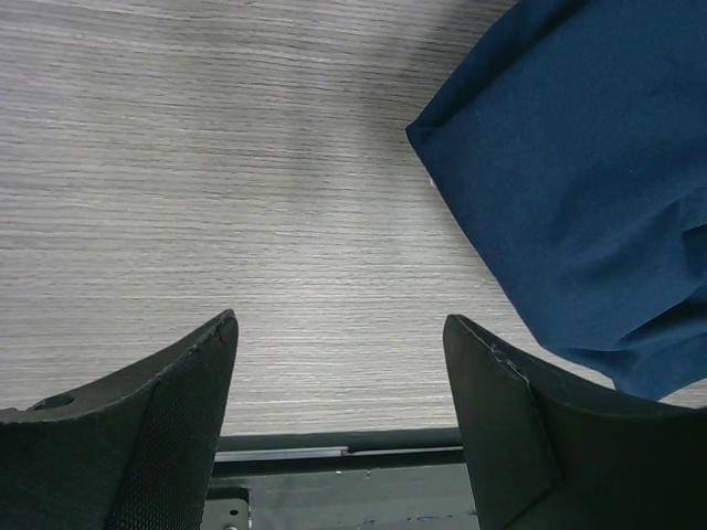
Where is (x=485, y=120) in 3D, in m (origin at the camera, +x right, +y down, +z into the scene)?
(0.043, -0.048, 0.142)

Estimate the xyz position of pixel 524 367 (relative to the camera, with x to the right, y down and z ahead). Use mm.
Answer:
(38, 22, 96)

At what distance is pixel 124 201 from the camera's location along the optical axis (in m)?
0.20

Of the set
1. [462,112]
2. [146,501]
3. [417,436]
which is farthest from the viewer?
[417,436]

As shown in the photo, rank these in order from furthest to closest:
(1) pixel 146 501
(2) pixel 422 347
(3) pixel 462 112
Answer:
(2) pixel 422 347 > (3) pixel 462 112 > (1) pixel 146 501

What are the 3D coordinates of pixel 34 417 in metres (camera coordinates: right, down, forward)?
(-0.043, 0.020, 0.057)

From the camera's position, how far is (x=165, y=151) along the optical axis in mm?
190

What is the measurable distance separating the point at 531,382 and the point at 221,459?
264 millimetres

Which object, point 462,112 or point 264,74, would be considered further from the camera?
point 264,74

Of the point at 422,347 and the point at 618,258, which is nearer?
the point at 618,258

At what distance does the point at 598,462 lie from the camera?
0.06 m

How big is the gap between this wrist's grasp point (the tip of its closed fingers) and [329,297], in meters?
0.09

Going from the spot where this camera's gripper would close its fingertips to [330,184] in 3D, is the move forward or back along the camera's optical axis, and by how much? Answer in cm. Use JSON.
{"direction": "forward", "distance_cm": 5.9}

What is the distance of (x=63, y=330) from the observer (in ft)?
0.73

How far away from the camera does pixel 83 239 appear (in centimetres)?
20.3

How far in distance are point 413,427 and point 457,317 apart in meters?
0.18

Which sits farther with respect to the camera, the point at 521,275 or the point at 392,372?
the point at 392,372

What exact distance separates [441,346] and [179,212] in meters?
0.17

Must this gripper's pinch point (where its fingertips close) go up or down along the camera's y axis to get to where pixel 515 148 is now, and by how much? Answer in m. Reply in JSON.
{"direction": "up", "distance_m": 0.058}

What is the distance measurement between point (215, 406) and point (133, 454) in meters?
0.05

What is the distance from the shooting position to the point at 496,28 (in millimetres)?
147

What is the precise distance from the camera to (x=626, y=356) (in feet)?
0.69

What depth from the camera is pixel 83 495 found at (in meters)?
0.06

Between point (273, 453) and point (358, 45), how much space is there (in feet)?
0.83

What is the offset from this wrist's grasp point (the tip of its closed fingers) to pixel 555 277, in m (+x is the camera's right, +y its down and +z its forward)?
(0.082, -0.014, 0.020)

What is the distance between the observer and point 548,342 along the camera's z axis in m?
0.20

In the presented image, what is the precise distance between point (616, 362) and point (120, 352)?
25.8cm
